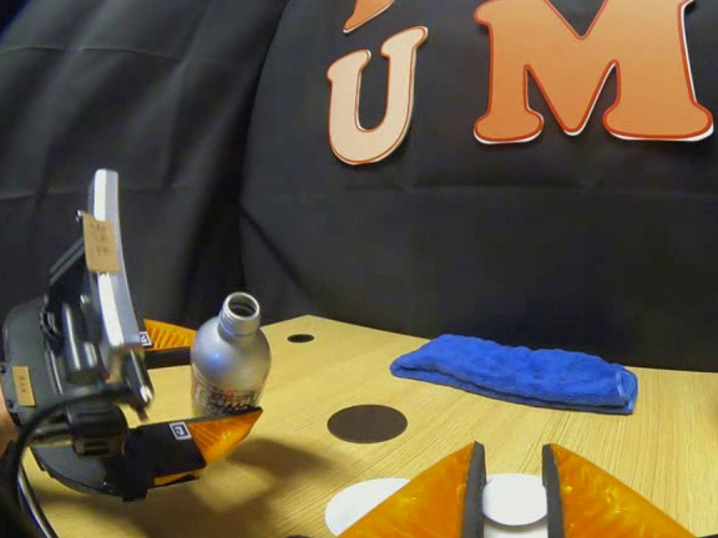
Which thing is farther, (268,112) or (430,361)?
(268,112)

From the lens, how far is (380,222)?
2.428 feet

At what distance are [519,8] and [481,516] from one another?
710 mm

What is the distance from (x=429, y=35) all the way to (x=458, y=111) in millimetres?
215

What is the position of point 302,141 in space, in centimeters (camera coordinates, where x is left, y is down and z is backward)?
(15.8, -34.3, -92.7)

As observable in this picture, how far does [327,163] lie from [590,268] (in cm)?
60.3

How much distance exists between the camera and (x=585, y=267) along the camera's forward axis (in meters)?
0.47

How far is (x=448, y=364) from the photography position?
20.28 inches

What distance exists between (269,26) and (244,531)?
57.68 inches

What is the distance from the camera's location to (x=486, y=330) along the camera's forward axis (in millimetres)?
612

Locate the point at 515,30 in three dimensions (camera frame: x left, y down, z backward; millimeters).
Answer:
(-203, -432, -486)

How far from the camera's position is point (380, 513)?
0.10 m

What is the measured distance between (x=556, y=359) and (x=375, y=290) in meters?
0.38

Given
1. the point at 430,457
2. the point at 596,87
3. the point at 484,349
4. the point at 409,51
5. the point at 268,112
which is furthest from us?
the point at 268,112

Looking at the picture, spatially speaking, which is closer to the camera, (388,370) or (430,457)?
(430,457)

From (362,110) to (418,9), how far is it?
0.887 ft

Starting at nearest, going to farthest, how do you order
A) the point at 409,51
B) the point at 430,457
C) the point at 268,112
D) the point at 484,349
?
the point at 430,457
the point at 484,349
the point at 409,51
the point at 268,112

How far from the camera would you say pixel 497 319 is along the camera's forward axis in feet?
1.94

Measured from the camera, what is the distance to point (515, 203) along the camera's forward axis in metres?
0.53

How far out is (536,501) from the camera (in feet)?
0.31

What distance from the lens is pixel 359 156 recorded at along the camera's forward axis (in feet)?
2.51

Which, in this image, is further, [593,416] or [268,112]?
[268,112]

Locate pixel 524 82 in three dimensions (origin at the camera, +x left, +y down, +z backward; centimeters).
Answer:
(-21.7, -31.6, -48.9)
